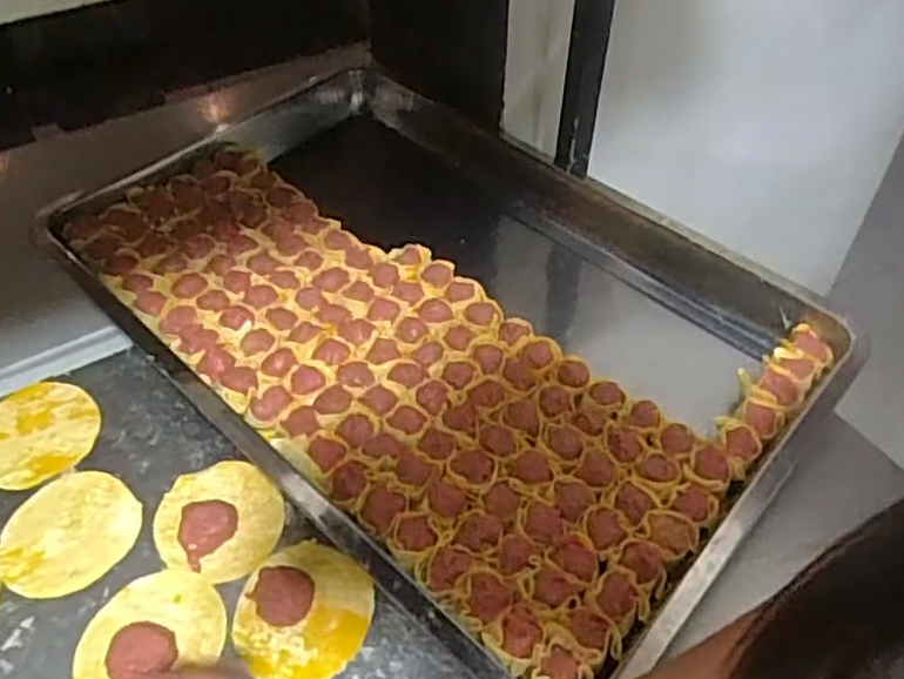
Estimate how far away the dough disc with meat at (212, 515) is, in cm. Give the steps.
Opposite edges: (152, 522), (285, 522)
Physical span ≈ 8.8 cm
Apparent span = 285 - 152 = 133 px
Focal length ≈ 800 px
Distance = focal length * physical span / apparent span = 800 * 8.8 / 133 = 52.9 cm
